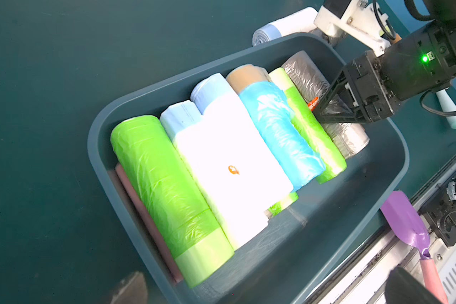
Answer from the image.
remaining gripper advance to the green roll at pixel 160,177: 0.10 m
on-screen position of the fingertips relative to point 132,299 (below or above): above
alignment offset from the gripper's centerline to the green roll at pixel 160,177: left 0.09 m, down 0.03 m
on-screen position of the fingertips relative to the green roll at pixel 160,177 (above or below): below
